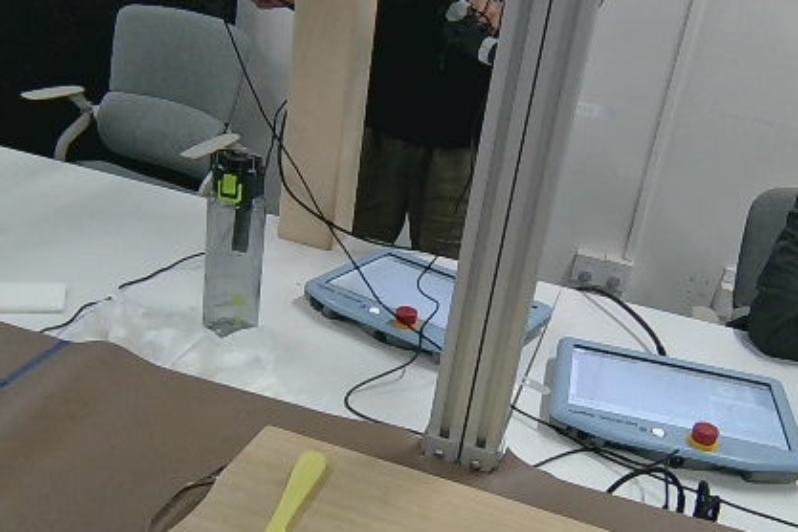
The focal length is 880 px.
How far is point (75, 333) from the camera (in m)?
1.008
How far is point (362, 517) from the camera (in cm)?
65.7
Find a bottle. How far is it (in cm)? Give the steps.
Position in the image: (238, 171)
Edge pixels: (208, 241), (264, 242)
Span in the image = sqrt((264 - 208)^2 + (242 - 241)^2) = 56 px
Real span ≈ 6.6 cm
Depth = focal length * real span / span in the image = 880 * 6.6 / 56 = 103.7 cm
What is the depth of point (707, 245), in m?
2.601
